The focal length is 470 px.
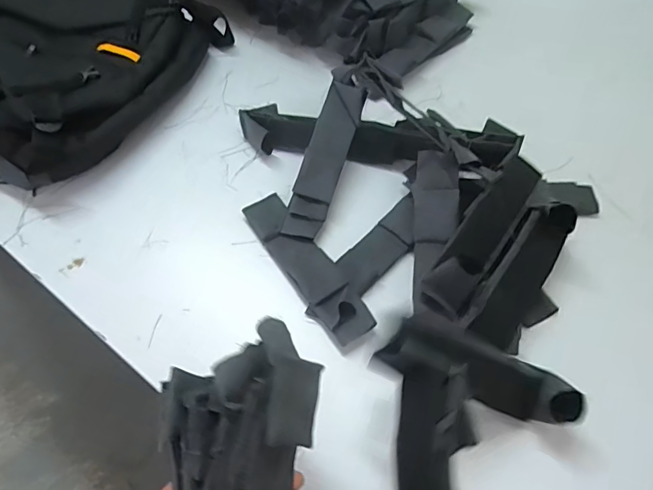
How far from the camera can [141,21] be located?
65.1 centimetres

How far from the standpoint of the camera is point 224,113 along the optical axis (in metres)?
0.652

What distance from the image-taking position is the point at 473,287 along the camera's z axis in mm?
465

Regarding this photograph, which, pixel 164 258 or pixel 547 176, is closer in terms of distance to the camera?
pixel 164 258

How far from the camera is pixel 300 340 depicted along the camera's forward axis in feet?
1.562

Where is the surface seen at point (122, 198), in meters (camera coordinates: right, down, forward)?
(-0.249, -0.056, 0.578)

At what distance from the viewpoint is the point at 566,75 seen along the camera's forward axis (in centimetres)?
73.2

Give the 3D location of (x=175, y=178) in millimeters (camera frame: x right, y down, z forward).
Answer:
(-188, -83, 589)

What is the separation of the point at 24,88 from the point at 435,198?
1.583ft

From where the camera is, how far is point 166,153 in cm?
61.4

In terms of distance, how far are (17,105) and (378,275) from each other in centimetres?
44.4

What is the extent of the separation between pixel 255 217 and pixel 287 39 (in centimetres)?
35.1

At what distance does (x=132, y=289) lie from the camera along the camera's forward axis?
0.510m

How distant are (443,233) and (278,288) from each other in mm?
183

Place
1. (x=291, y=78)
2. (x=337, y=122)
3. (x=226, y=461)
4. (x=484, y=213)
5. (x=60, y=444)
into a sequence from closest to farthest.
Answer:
(x=226, y=461) < (x=484, y=213) < (x=337, y=122) < (x=291, y=78) < (x=60, y=444)

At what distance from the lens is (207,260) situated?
1.711ft

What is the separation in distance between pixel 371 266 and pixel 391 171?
147mm

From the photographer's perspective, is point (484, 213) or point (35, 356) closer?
point (484, 213)

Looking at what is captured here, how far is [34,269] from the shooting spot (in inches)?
20.65

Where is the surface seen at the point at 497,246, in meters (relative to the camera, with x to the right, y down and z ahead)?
(0.174, 0.002, 0.484)

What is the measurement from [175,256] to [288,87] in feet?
1.008

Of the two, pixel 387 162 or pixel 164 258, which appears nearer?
pixel 164 258

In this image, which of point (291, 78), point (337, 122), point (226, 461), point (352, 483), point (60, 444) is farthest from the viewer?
point (60, 444)
